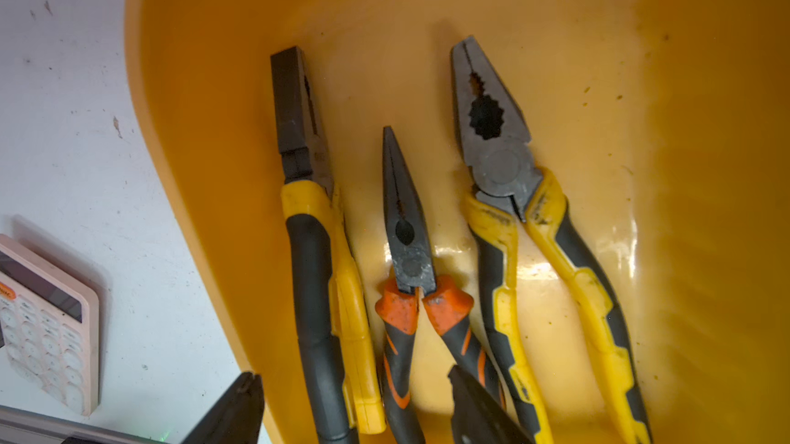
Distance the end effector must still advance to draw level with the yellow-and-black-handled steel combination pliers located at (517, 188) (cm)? About 4.4cm, forward only.
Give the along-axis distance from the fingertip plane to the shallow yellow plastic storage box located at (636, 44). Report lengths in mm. Roughly 55mm ahead of the tips.
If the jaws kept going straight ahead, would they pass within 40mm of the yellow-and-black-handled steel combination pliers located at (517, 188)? No.
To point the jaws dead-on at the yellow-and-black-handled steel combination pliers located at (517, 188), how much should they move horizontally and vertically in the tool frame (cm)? Shift 6.2cm to the right and 4.5cm up.
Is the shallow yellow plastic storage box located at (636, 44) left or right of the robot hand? Right, as far as I can tell.
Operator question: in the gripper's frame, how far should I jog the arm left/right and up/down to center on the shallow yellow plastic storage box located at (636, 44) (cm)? You'd move 9.7cm to the right and 9.0cm up.
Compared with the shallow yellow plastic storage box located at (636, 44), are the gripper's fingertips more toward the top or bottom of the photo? The gripper's fingertips are closer to the bottom edge than the shallow yellow plastic storage box located at (636, 44).
